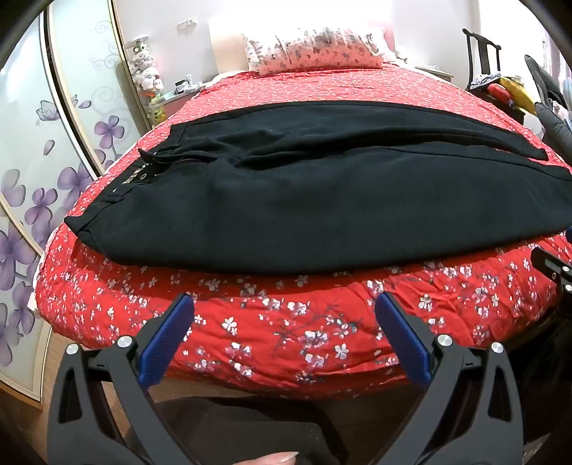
Find the depth of point (212,292). Use millimetres. A rough figure will do. Digits only.
Answer: 161
Estimate depth: the red flowered bedspread at (286,340). Use millimetres. A rough figure will do. Digits only.
Answer: 130
how far between the flowered pillow at (315,47) and the red flowered bedspread at (286,340)
Use millimetres. A rough figure will do. Digits only.
Answer: 1257
is the flowered pillow at (315,47) further away than 2000 mm from cam
Return a boolean.
Answer: false
Camera distance of point (427,240), in millimetres? A rough figure will do. Digits only.
Answer: 141
